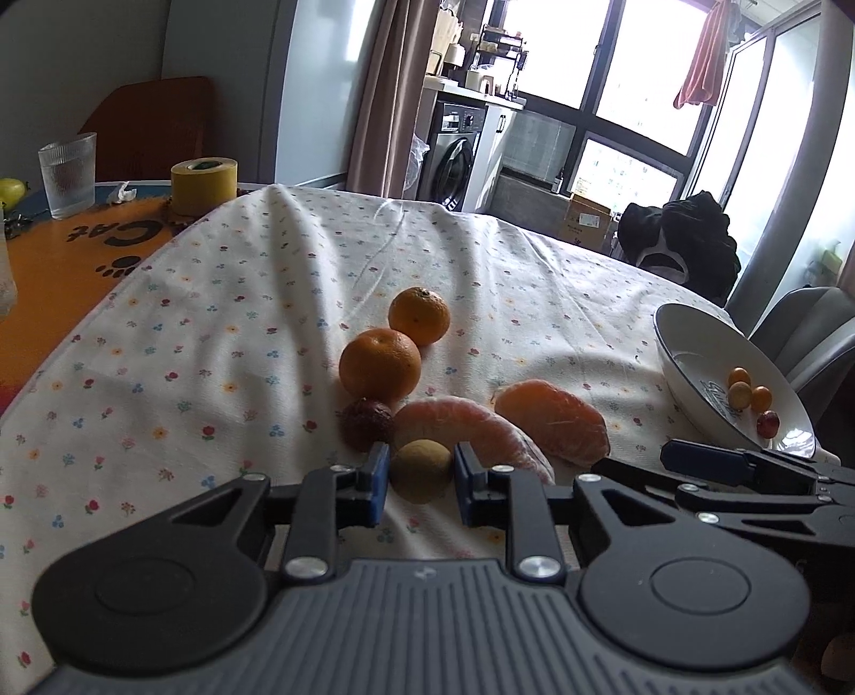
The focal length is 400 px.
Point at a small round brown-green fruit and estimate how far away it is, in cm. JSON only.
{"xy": [420, 469], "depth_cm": 13.4}
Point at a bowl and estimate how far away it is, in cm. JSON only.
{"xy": [699, 348], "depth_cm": 33.1}
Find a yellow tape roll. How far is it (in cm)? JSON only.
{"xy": [203, 184], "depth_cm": 34.9}
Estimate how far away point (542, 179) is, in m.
2.588
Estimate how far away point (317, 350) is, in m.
0.230
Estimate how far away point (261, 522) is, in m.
0.081
